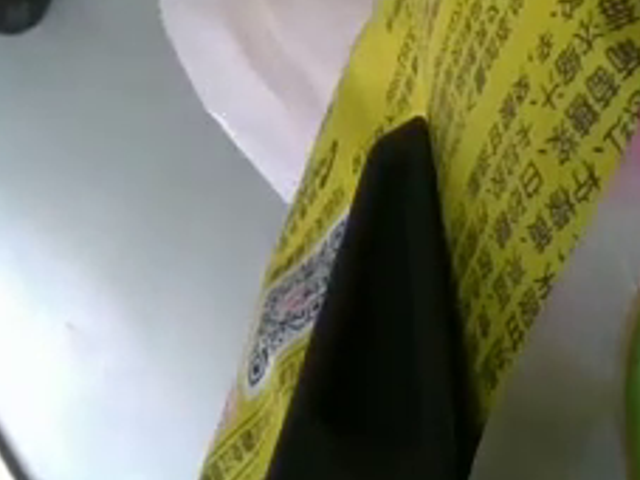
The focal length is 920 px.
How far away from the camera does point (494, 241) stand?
0.309 feet

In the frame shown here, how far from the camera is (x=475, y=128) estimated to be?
0.10 meters

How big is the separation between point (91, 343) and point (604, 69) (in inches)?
68.45

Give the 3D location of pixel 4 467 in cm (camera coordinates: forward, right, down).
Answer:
(198.1, -65.1, 47.1)

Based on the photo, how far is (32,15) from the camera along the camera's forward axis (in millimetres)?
1783

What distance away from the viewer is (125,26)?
1651 mm

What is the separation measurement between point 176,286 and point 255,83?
1.33 meters

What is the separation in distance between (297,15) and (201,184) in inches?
49.30

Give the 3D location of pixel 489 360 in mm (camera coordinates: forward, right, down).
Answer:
(89, 17, 12)

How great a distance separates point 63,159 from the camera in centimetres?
179.5

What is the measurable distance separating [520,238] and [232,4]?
0.695 ft

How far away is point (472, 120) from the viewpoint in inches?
4.09

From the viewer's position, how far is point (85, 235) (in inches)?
68.99

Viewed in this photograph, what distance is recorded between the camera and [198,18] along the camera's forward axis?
0.28 metres

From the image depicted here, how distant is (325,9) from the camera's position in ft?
0.97

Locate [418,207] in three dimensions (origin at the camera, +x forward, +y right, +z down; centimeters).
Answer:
(10.4, 1.1, -0.4)
